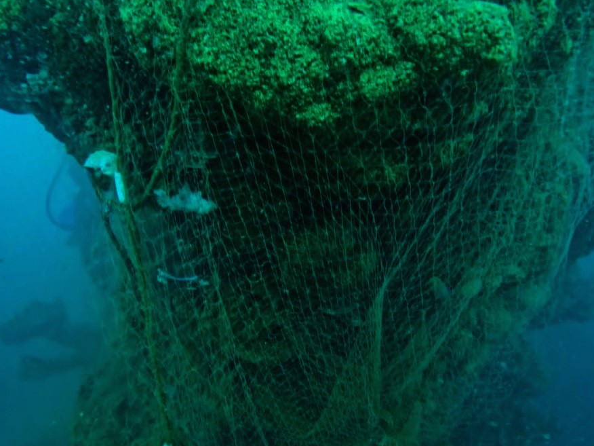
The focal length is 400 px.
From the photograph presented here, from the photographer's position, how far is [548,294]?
581 centimetres

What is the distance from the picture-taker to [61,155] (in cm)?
1996

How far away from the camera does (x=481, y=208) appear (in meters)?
2.60

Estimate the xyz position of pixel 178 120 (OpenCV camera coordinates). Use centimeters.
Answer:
(-56, -48, 184)

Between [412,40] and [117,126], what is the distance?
1.45m

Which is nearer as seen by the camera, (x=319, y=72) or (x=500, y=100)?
(x=319, y=72)

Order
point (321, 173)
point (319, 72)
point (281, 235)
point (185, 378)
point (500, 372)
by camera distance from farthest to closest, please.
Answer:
point (500, 372) → point (185, 378) → point (281, 235) → point (321, 173) → point (319, 72)

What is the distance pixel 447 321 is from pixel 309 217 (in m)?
1.63

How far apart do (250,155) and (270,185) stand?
0.65 ft

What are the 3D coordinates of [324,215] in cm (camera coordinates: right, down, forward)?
(14, -4, 210)

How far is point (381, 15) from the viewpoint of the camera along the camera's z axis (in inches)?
62.7

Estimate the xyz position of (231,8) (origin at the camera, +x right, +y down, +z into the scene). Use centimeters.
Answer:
(-26, -83, 155)

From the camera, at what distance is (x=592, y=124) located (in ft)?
12.4

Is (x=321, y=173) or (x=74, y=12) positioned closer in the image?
(x=321, y=173)

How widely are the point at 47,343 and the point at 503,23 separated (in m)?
26.8

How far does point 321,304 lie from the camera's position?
2.46m

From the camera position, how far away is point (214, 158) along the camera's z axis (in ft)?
6.48

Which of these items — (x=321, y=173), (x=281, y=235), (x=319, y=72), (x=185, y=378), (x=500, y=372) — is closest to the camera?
(x=319, y=72)

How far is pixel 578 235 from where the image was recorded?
9.15 metres

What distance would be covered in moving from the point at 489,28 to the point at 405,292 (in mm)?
1664

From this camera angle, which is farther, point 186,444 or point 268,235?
point 186,444

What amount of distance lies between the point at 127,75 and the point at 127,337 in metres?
2.45

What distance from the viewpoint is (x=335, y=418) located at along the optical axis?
9.79 feet
